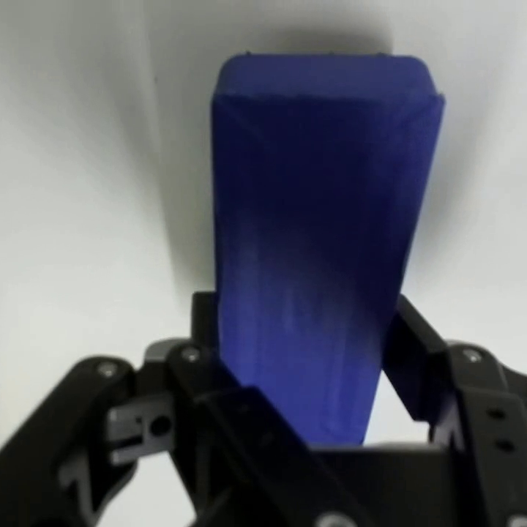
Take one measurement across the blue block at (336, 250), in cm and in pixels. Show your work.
Actual span ~ 5.1 cm
Edge pixels: (214, 249), (408, 251)
Apparent span = sqrt((408 - 214)**2 + (251 - 249)**2) = 194 px
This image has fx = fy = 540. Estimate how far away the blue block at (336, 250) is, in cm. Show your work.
Depth = focal length * actual span / apparent span = 540 * 5.1 / 194 = 14.2 cm
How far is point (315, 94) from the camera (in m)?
0.122
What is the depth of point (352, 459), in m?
0.093
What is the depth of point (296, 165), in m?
0.131
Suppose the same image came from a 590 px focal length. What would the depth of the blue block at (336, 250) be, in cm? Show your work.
Depth = focal length * actual span / apparent span = 590 * 5.1 / 194 = 15.5 cm
